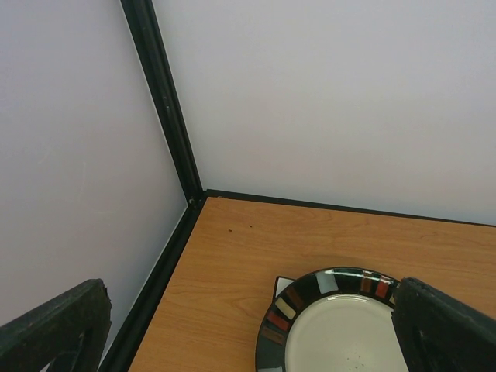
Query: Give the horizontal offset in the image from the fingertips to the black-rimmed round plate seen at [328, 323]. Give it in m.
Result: right: 0.096 m
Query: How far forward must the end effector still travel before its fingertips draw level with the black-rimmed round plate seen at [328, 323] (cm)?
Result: about 19.0 cm
